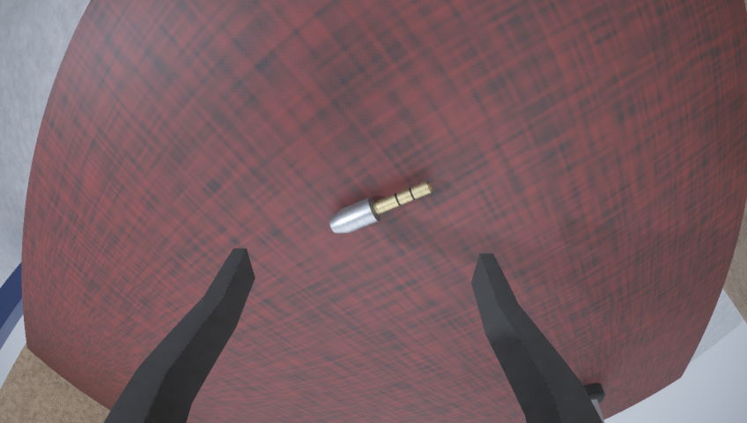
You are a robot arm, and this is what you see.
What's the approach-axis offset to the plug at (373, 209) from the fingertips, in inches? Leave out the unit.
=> 1.6
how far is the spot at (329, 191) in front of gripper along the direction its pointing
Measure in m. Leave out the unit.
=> 0.049
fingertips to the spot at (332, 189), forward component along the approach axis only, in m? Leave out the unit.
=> 0.049
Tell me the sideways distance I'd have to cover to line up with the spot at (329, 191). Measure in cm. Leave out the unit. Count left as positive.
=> 1.9
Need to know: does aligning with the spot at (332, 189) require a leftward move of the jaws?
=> Yes.
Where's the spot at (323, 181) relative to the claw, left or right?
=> left
